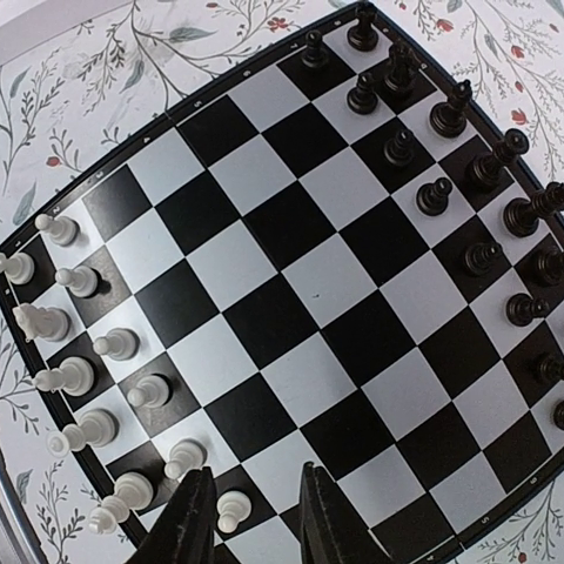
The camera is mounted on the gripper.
To line the gripper up with the white pawn at (233,511), it should move 0.9cm left and 7.4cm down.
